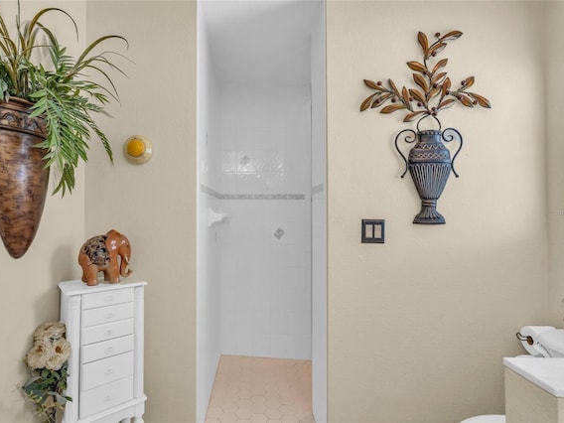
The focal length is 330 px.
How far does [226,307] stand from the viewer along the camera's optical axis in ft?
9.81

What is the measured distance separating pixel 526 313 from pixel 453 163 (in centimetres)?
86

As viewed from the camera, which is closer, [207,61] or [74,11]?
[74,11]

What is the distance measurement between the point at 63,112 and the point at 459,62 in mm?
1897

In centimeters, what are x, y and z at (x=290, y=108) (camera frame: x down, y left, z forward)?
(-94, -7, 301)

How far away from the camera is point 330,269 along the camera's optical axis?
1.77 m

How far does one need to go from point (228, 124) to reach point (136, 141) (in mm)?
1443

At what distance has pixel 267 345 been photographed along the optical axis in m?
2.97

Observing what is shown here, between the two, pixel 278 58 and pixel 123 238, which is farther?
pixel 278 58

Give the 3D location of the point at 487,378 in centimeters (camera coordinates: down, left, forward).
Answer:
(87, -106, 175)

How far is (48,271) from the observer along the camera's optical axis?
1530 mm

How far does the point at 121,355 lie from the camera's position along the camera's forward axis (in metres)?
1.52

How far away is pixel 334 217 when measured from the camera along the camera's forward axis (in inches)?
69.6

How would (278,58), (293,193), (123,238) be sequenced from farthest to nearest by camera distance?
(293,193), (278,58), (123,238)

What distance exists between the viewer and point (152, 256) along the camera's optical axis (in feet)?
5.66

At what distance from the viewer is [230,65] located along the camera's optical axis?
2.61 m

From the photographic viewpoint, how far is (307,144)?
3.00 m

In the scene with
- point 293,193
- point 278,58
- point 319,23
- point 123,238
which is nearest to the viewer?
point 123,238

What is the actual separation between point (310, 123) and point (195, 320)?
2.00 m

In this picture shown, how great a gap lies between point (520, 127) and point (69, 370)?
2477 millimetres

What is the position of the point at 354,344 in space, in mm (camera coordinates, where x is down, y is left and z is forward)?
(696, -381, 1750)

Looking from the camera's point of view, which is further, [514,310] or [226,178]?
[226,178]

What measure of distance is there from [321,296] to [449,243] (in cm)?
74
